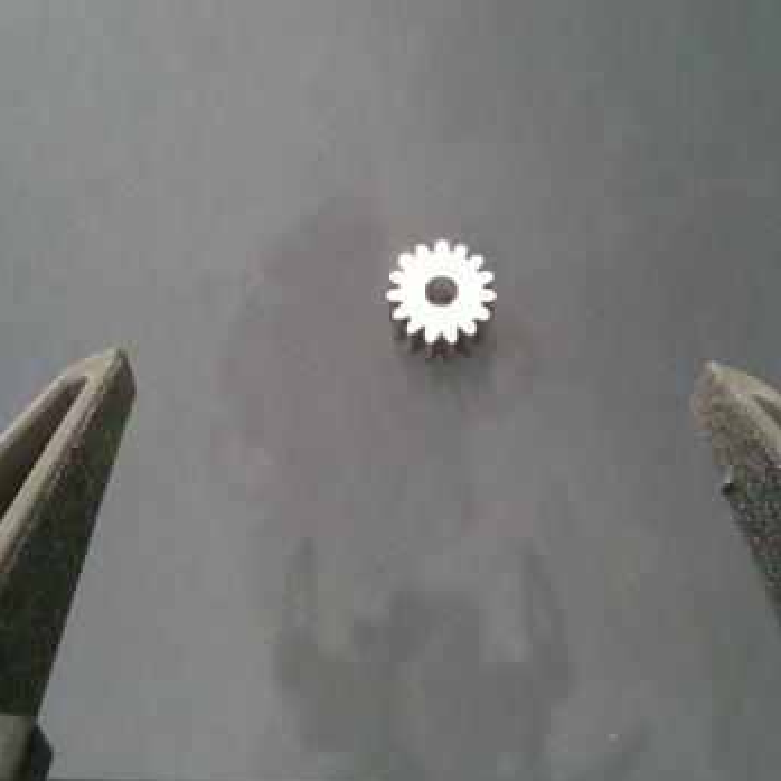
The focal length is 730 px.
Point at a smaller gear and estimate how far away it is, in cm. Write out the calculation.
Location: (439, 294)
Endpoints: (390, 299), (493, 299)
Span in pixels = 493 - 390 = 103 px
Actual span ~ 4.8 cm
Distance from the camera = focal length * actual span / span in pixels = 730 * 4.8 / 103 = 34.0 cm
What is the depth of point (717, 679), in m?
0.329
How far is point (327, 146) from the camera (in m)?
0.399
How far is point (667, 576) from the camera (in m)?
0.340
